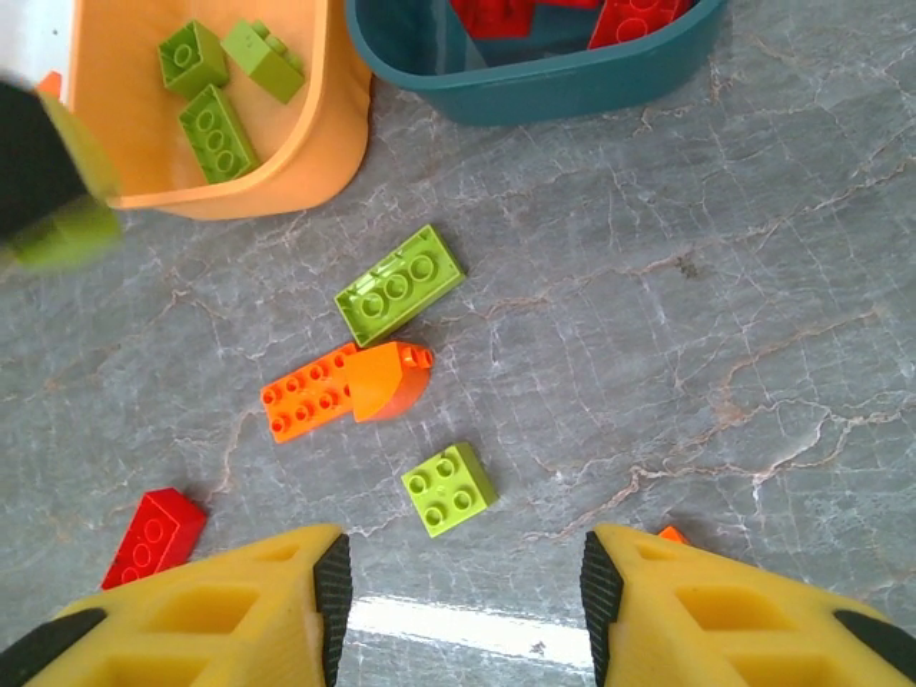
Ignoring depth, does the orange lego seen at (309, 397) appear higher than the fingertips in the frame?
yes
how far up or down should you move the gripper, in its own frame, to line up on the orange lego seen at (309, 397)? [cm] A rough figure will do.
down 8 cm
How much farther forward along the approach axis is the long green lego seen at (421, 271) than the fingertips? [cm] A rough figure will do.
20 cm
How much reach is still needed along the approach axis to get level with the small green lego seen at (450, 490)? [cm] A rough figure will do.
13 cm
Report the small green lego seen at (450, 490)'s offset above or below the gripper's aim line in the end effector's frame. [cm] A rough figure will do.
down 10 cm
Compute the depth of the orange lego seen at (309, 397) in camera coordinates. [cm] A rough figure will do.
29 cm
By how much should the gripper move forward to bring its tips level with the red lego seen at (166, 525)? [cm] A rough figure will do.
16 cm
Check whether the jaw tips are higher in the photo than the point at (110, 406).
no
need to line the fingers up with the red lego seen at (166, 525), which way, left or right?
left
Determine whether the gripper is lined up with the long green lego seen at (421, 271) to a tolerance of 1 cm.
no
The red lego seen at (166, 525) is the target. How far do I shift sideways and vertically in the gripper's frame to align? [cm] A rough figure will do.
left 16 cm / down 15 cm
